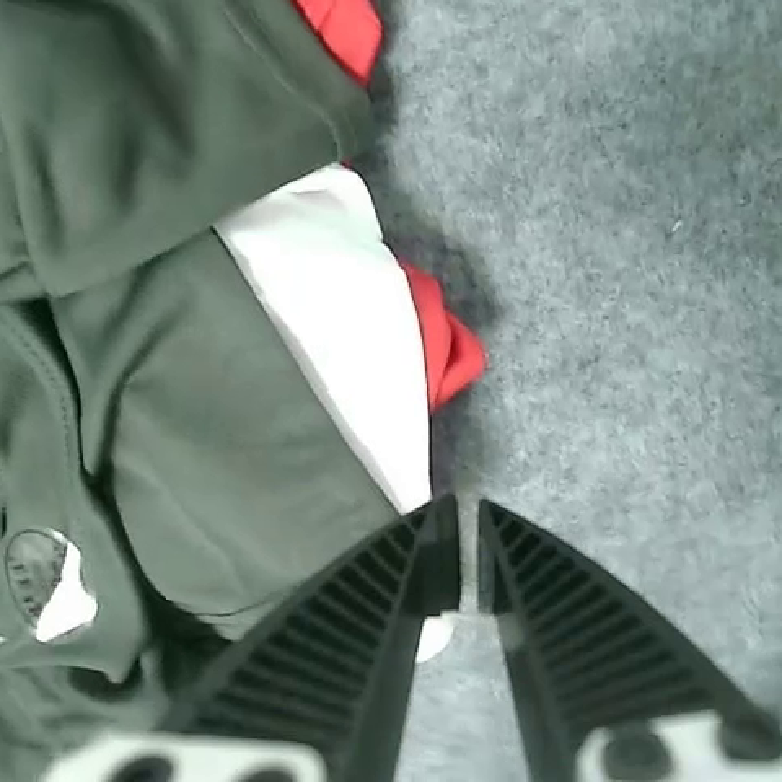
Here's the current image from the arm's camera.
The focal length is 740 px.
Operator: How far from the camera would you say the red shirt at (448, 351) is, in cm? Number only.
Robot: 18.2
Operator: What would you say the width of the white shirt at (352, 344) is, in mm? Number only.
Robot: 30
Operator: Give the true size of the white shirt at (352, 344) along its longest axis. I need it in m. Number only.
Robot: 0.067
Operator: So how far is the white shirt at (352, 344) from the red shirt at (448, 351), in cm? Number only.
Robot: 2.4
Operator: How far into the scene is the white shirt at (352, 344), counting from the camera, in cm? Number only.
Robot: 17.2
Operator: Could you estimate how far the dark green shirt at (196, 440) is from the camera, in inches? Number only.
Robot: 6.8
